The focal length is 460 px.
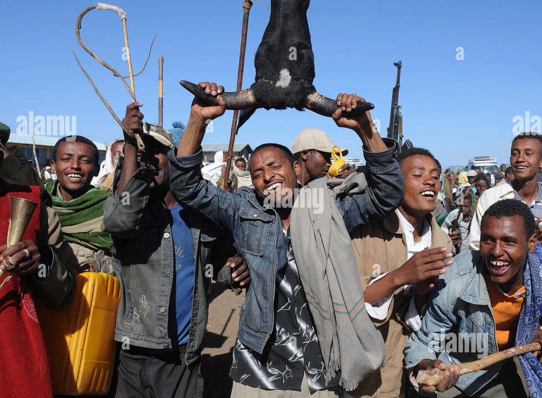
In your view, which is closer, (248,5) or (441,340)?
(441,340)

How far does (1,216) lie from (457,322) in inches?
103

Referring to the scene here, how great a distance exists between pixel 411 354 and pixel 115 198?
191 centimetres

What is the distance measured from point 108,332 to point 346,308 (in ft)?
4.91

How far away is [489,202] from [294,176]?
2.12 m

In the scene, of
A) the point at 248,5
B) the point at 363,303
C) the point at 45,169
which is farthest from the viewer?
the point at 45,169

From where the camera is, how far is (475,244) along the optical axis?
360 centimetres

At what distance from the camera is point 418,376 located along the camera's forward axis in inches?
90.5

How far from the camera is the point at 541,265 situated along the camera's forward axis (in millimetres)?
2602

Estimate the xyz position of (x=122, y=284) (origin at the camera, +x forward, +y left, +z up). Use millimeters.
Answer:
(2867, 917, -534)

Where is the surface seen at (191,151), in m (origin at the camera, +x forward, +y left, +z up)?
(2.52, 0.43, 0.26)

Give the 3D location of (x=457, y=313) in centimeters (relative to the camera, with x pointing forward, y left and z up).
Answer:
(266, -112, -69)

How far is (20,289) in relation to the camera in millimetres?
2431

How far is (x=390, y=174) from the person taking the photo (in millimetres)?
2467

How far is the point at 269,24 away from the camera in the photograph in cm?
250

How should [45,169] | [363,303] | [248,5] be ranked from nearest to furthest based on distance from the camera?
[363,303] → [248,5] → [45,169]

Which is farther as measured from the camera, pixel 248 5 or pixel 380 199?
pixel 248 5

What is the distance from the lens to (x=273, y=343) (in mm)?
2494

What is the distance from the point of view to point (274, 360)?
247cm

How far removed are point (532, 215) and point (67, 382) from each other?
2899mm

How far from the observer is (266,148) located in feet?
8.98

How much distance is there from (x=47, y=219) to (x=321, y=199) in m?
1.57
